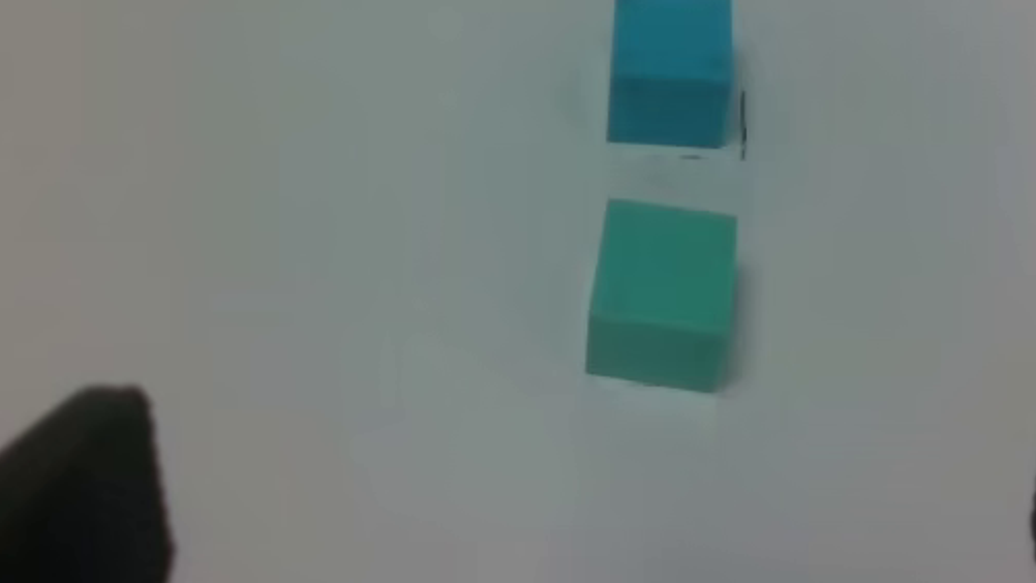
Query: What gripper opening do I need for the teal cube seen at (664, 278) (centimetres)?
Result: Roughly 4.0 cm.
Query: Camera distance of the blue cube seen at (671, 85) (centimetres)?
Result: Roughly 41.7 cm.
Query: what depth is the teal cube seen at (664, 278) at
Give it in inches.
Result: Roughly 14.5 in.
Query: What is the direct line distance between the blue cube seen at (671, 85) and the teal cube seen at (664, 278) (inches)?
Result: Roughly 3.0 in.
